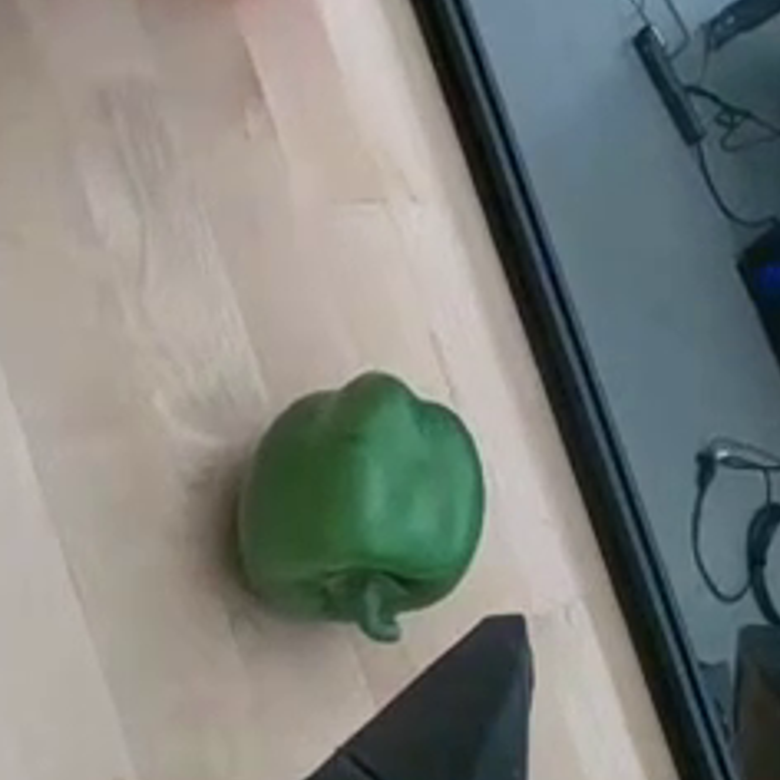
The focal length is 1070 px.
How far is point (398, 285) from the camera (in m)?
0.469
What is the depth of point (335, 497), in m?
0.336
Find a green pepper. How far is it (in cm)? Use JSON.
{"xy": [361, 490], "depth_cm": 33.7}
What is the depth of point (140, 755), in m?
0.329
